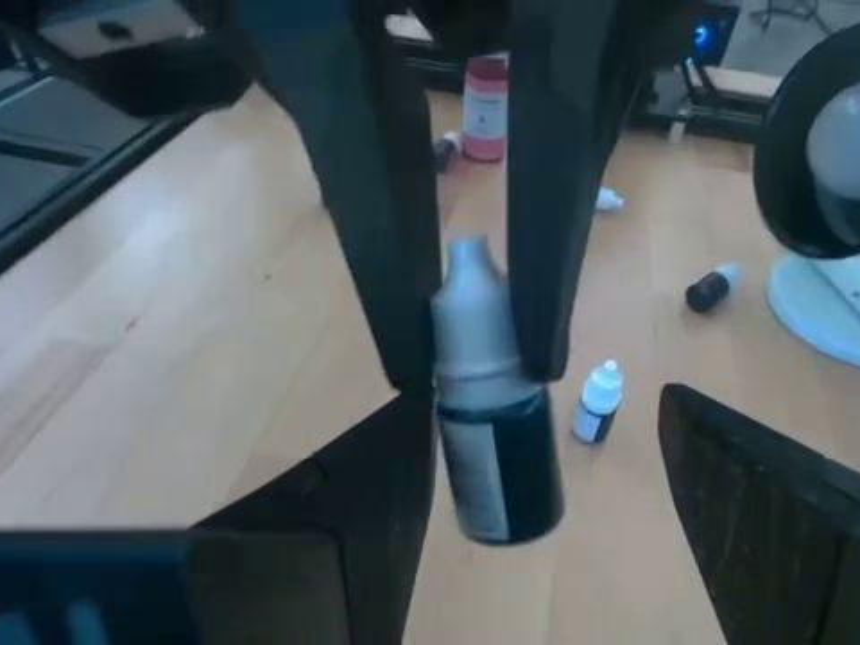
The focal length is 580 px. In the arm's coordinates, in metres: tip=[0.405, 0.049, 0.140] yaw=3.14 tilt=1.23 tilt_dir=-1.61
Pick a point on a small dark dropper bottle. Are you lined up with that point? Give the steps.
Small dark dropper bottle: at (493, 416)
Spot straight below the gripper: (555, 419)
Gap right in the picture ≈ -0.013 m
Gap up in the picture ≈ -0.010 m
Picture right, in the arm's axes = (cos(yaw), sin(yaw)) = (cos(3.14), sin(3.14)) = (-1.000, 0.002)
Picture up, in the arm's axes = (-sin(yaw), cos(yaw)) = (-0.002, -1.000)
Move = gap right × picture right + gap up × picture up = -0.013 × (-1.000, 0.002) + (-0.010) × (-0.002, -1.000) = (0.013, 0.010) m
Target = tip + move = (0.405, 0.049) + (0.013, 0.010) = (0.418, 0.059) m
Distance to move = √(0.013² + 0.010²) = 0.016 m
Lined up (within 0.02 m)? 0.016 < 0.02, so yes
